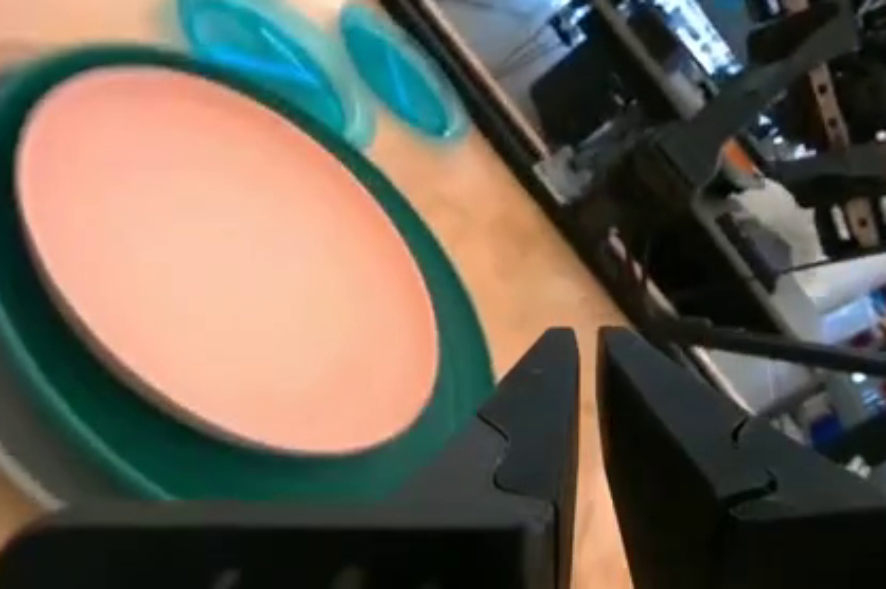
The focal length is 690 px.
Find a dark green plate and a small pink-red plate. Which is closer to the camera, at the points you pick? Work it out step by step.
Dark green plate: at (168, 462), depth ≈ 22.1 cm
Small pink-red plate: at (225, 261), depth ≈ 30.4 cm
Depths: 22.1 < 30.4
Answer: dark green plate
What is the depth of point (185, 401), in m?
0.224
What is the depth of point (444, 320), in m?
0.382
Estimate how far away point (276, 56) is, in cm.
48.5
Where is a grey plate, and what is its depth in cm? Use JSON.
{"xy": [47, 467], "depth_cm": 20.1}
